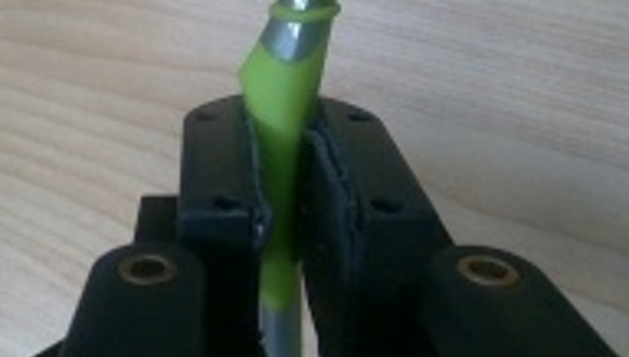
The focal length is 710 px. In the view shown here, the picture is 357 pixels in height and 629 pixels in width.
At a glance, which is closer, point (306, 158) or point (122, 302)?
point (122, 302)

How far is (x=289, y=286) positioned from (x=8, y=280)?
0.137 m

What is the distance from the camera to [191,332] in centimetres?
6.3

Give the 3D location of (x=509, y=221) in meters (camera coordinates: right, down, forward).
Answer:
(0.045, 0.010, 0.178)

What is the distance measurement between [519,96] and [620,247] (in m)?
0.041

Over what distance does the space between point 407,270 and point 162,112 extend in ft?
0.465

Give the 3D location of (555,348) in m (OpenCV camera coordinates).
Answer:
(0.020, 0.014, 0.066)

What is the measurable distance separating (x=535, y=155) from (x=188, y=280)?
5.06 inches

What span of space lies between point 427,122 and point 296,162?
9.4 cm

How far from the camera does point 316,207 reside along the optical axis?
94 mm

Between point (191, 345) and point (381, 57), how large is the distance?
0.471ft

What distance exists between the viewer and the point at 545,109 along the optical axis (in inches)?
7.16

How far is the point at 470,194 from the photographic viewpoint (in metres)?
0.182

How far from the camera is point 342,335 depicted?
82 mm

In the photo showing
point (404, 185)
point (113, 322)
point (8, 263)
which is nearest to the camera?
point (113, 322)

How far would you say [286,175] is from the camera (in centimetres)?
10.0

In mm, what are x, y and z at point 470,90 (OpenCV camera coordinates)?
(38, -23, 187)

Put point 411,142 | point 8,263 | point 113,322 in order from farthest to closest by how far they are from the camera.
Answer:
point 8,263
point 411,142
point 113,322

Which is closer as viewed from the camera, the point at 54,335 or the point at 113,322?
the point at 113,322

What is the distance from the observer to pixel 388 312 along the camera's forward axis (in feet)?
0.267

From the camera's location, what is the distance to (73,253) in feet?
0.669

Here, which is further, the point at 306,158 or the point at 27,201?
the point at 27,201

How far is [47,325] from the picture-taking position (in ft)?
0.660
